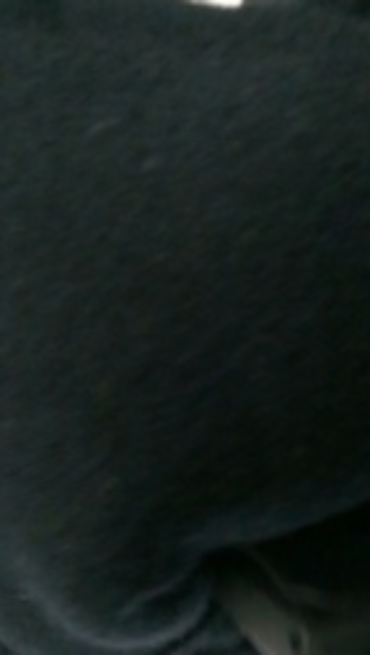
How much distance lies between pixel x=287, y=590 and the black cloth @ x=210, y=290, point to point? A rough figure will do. 44 millimeters
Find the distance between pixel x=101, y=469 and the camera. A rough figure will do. 55 millimeters
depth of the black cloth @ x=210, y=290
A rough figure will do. 56 millimeters
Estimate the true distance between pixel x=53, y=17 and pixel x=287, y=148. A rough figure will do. 30 millimeters
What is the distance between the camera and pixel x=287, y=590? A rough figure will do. 74 millimeters
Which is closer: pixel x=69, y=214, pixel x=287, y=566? pixel x=69, y=214
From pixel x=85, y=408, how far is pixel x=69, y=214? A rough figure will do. 19 millimeters
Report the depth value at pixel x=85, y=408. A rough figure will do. 55 millimeters
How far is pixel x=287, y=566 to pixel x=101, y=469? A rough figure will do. 38 millimeters
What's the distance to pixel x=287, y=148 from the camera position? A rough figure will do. 58 millimeters
